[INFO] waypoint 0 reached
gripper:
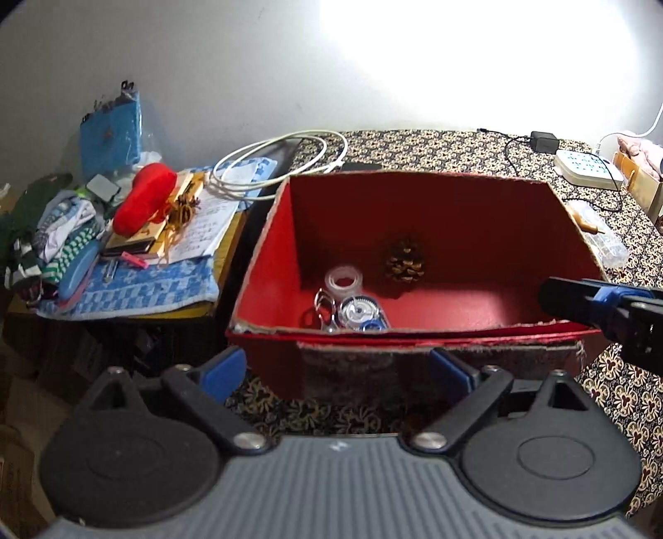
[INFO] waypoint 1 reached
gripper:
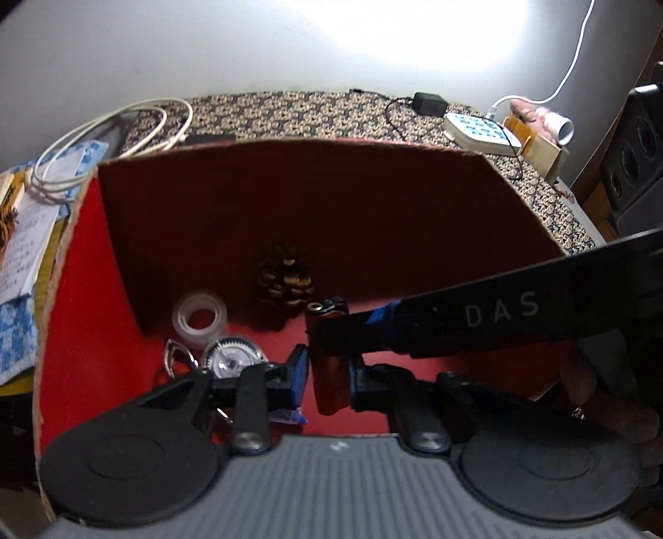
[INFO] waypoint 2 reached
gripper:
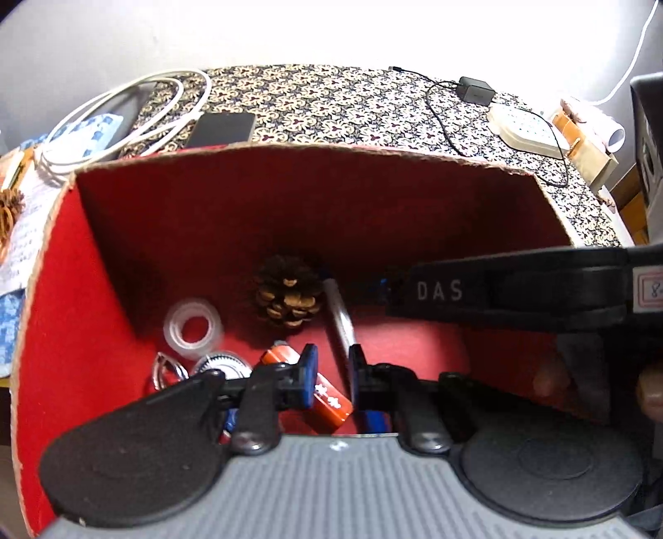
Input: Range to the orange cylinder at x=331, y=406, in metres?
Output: 0.180
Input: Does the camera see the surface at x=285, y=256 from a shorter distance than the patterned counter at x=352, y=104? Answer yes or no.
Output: Yes.
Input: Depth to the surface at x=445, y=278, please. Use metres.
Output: 0.081
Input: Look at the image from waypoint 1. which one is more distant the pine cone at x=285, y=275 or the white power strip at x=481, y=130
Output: white power strip
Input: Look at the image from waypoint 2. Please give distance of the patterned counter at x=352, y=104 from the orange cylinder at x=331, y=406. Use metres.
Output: 0.373
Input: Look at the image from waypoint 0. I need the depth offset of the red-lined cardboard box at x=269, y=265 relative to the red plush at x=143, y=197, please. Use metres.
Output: -0.184
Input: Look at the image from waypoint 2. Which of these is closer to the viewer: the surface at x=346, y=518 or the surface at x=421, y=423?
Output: surface at x=346, y=518
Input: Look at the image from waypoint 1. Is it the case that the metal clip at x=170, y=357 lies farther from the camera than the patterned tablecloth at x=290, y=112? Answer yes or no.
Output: No.
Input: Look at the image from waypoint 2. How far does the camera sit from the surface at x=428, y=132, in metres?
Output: 0.373
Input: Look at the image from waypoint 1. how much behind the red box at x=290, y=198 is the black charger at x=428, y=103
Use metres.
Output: 0.313
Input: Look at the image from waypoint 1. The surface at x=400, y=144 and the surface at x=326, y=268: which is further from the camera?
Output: surface at x=326, y=268
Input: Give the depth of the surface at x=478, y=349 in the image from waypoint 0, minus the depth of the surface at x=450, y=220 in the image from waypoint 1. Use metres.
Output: -0.098
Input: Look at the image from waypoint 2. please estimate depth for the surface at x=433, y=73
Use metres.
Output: 0.478
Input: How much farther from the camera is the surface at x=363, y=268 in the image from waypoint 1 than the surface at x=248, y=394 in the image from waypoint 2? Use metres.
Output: 0.193
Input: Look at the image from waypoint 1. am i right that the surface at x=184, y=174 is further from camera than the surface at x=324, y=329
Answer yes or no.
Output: Yes.
